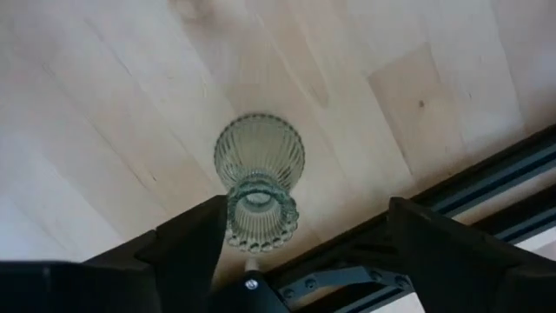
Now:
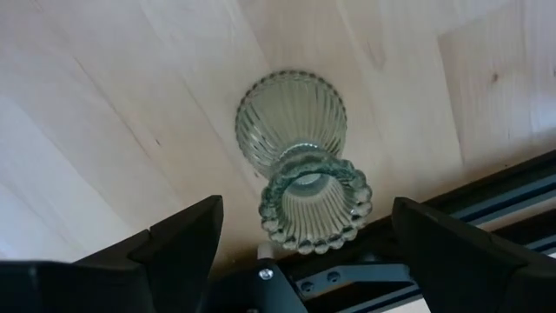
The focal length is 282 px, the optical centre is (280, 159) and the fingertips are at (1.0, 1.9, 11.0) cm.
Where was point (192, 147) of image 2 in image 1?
[182, 181]
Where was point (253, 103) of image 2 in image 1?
[225, 143]
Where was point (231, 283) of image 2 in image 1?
[223, 294]
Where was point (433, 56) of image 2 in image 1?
[366, 92]
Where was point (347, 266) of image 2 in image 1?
[320, 272]
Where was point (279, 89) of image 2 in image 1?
[244, 129]
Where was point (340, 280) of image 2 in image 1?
[316, 286]
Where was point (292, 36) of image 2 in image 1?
[251, 88]
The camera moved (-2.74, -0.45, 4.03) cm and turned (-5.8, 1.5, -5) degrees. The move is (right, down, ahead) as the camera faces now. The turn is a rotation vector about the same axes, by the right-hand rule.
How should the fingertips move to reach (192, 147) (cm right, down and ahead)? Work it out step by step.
In image 1: (182, 181)
Lens distortion: small
With the camera's turn undone = (182, 181) rotated by (5.8, -1.5, 5) degrees = (173, 143)
Shift in x = 173 - 192 = -19 px
Pixels from centre = 173 - 280 = -107 px
Depth = (focal length * move right - pixels from centre * move ahead) / shift = (282 * (-2.74) - (-107) * 4.03) / (-19) = (-772.68 - (-431.21)) / (-19) = -341.47 / (-19) = 18.0 cm
Right of the camera = (x - centre x) * depth / focal length = (192 - 280) * 18.0 / 282 = -5.6 cm
Down from the camera = (y - centre y) * depth / focal length = (147 - 159) * 18.0 / 282 = -0.8 cm
From the fingertips = (right, down, depth) - fingertips = (-5.6, -0.8, 18.0) - (1.0, 1.9, 11.0) = (-6.6, -2.7, 7.0) cm
Between the fingers? no
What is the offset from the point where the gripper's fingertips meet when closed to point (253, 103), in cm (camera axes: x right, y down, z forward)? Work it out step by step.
In image 1: (225, 143)
Lens distortion: small
With the camera's turn undone = (225, 143) rotated by (5.8, -1.5, 5) degrees = (219, 109)
Shift in x = 219 - 253 = -34 px
Pixels from centre = 219 - 280 = -61 px
Depth = (focal length * move right - pixels from centre * move ahead) / shift = (282 * (-2.74) - (-61) * 4.03) / (-34) = (-772.68 - (-245.83)) / (-34) = -526.85 / (-34) = 15.5 cm
Right of the camera = (x - centre x) * depth / focal length = (253 - 280) * 15.5 / 282 = -1.5 cm
Down from the camera = (y - centre y) * depth / focal length = (103 - 159) * 15.5 / 282 = -3.1 cm
From the fingertips = (right, down, depth) - fingertips = (-1.5, -3.1, 15.5) - (1.0, 1.9, 11.0) = (-2.5, -5.0, 4.5) cm
Between the fingers? no
